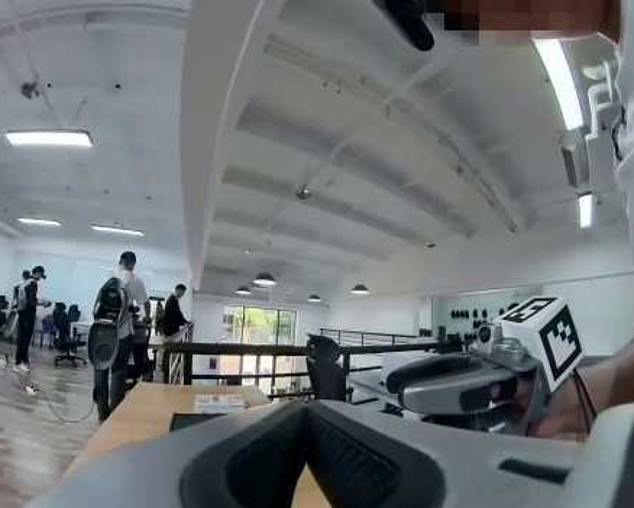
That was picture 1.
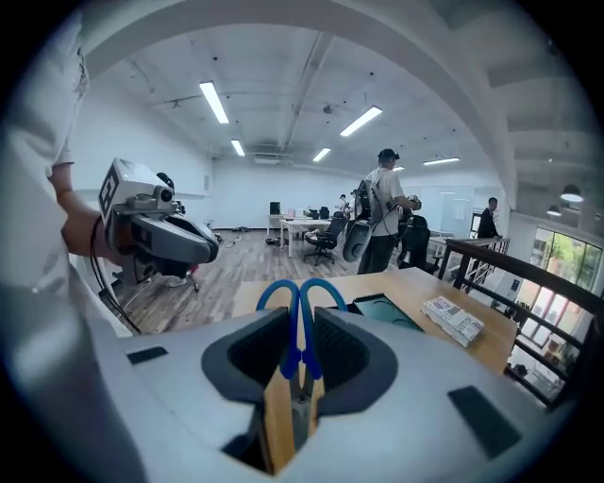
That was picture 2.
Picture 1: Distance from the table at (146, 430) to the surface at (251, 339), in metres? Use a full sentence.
Measured in 3D, the distance from the surface at (251, 339) to the table at (146, 430) is 5.71 meters.
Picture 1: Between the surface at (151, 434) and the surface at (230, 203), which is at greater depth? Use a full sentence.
Measured from the camera, the farther of the surface at (151, 434) and the surface at (230, 203) is the surface at (230, 203).
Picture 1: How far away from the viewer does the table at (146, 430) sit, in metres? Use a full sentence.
The scene depth at the table at (146, 430) is 0.50 meters.
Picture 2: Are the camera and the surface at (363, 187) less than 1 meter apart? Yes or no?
No
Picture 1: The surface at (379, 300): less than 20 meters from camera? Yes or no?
Yes
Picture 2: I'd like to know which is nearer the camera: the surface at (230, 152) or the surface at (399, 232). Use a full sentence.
Between the surface at (399, 232) and the surface at (230, 152), the nearer to the camera turns out to be the surface at (399, 232).
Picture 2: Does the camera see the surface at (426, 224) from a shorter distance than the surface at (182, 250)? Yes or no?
No
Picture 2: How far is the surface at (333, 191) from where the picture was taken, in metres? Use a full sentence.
The surface at (333, 191) appears at a camera distance of 5.79 meters.
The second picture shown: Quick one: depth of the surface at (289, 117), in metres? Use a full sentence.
The camera is separated from the surface at (289, 117) by 2.96 meters.
